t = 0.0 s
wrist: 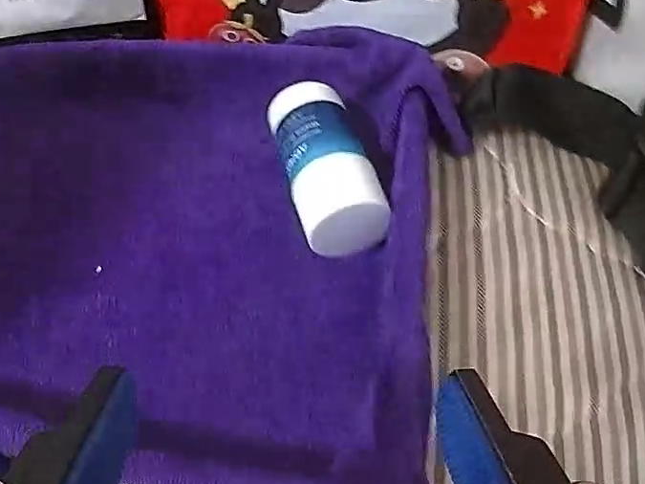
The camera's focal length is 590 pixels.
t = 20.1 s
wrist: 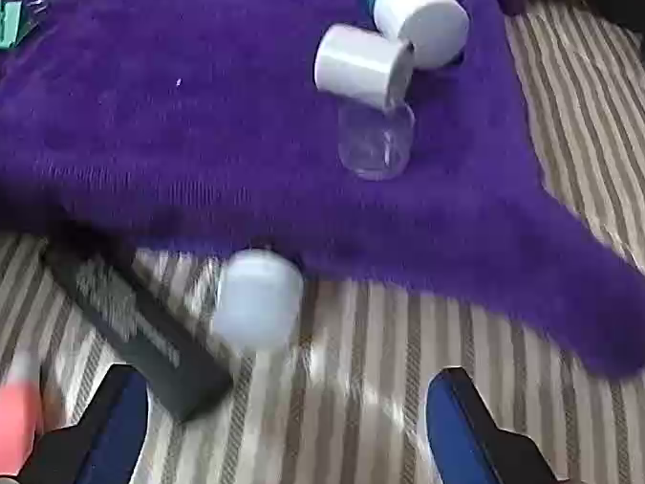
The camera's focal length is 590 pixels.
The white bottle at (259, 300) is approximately 24 millimeters in width.
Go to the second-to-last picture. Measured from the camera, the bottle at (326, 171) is 233 millimeters away.
